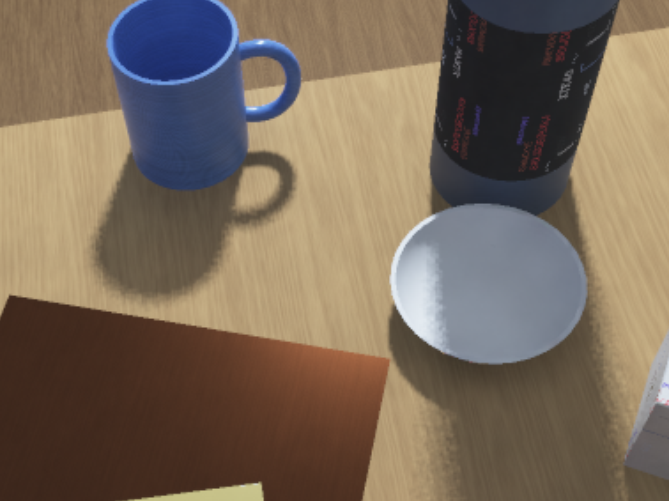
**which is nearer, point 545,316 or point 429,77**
point 545,316

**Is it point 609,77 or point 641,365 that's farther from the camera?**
point 609,77

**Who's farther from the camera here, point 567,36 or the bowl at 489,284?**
bowl at 489,284

